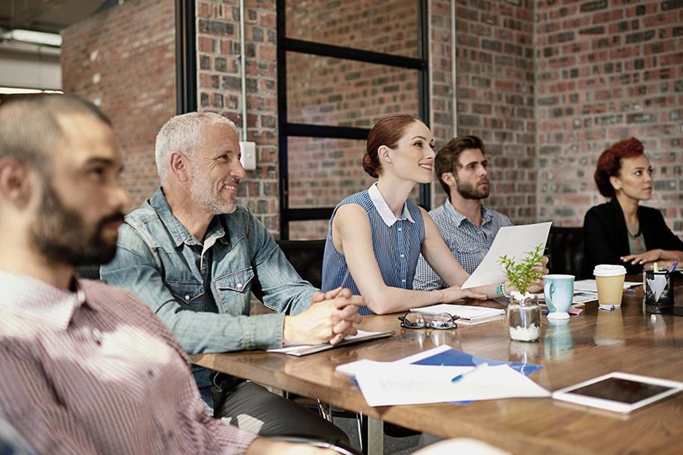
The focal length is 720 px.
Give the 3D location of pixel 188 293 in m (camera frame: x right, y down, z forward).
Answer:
(-0.44, 0.19, 2.07)

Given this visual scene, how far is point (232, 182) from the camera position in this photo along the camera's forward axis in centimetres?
220

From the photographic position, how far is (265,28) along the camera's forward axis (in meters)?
4.27

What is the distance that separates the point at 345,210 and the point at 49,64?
1920mm

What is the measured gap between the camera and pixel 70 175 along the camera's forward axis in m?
1.11

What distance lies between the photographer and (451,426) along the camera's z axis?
121 cm

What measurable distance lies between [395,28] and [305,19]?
2.72ft

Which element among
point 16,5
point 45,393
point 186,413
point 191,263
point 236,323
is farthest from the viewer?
point 16,5

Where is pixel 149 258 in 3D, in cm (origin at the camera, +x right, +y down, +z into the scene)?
(-52, 9, 198)

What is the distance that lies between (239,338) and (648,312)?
50.8 inches

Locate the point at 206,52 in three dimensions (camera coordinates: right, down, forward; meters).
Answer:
(-0.75, -0.97, 4.01)

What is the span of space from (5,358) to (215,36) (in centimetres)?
326

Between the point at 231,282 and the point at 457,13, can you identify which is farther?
the point at 457,13

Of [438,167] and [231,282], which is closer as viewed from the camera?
[231,282]

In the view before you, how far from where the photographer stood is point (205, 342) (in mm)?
1768

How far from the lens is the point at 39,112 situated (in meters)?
1.12

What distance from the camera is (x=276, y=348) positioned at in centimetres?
177

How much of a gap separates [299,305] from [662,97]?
409 cm

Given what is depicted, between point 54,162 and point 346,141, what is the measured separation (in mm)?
3835

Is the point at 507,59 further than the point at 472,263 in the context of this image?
Yes

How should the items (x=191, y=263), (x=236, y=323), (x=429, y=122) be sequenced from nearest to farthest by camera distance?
(x=236, y=323) → (x=191, y=263) → (x=429, y=122)

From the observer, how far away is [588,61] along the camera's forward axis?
5.66m

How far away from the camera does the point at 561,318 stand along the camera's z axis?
6.97 ft
